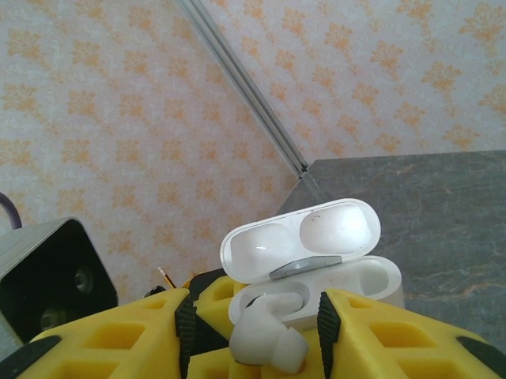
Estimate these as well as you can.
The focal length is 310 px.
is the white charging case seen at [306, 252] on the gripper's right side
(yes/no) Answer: Yes.
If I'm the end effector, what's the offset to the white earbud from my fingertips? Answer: Right by 0.0 inches, then down by 0.2 inches, then back by 0.4 inches.
